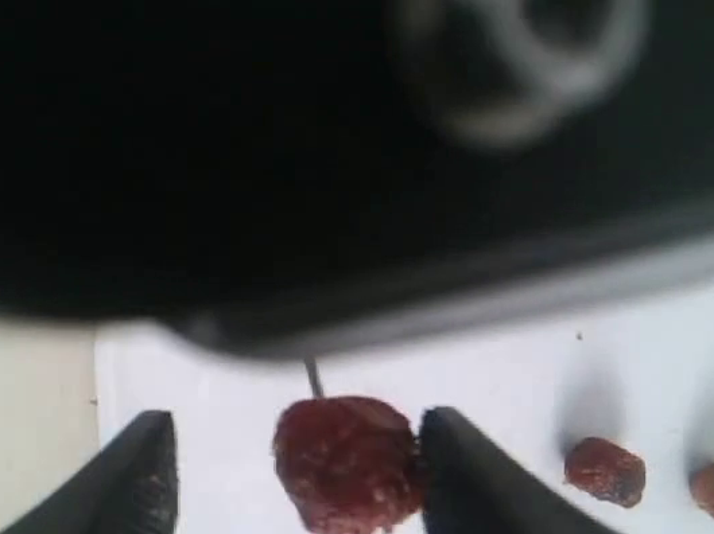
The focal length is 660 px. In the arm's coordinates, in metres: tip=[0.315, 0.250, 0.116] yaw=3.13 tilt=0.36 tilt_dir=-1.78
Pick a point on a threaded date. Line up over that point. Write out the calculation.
Threaded date: pixel (348, 463)
Spot straight below the gripper: (298, 450)
Error right in the image ~ 0.008 m
Error up in the image ~ -0.001 m
Image right, in the arm's axes = (cos(yaw), sin(yaw)) = (cos(3.13), sin(3.13)) = (-1.000, 0.012)
Image up, in the arm's axes = (-sin(yaw), cos(yaw)) = (-0.012, -1.000)
Move = error right * image right + error up * image up = 0.008 * (-1.000, 0.012) + (-0.001) * (-0.012, -1.000) = (-0.008, 0.001) m
New position = tip + move = (0.315, 0.250) + (-0.008, 0.001) = (0.307, 0.251) m
Distance to move = sqrt((-0.008)**2 + 0.001**2) = 0.008 m
Lined up already (within 0.02 m)? 0.008 < 0.02, so yes
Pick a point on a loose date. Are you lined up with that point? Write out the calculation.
Loose date: pixel (606, 468)
Spot straight below the gripper: (298, 450)
Error right in the image ~ 0.122 m
Error up in the image ~ -0.036 m
Image right, in the arm's axes = (cos(yaw), sin(yaw)) = (cos(3.13), sin(3.13)) = (-1.000, 0.012)
Image up, in the arm's axes = (-sin(yaw), cos(yaw)) = (-0.012, -1.000)
Move = error right * image right + error up * image up = 0.122 * (-1.000, 0.012) + (-0.036) * (-0.012, -1.000) = (-0.122, 0.037) m
New position = tip + move = (0.315, 0.250) + (-0.122, 0.037) = (0.193, 0.287) m
Distance to move = sqrt((-0.122)**2 + 0.037**2) = 0.127 m
Lined up (within 0.02 m)? 0.127 >= 0.02, so no
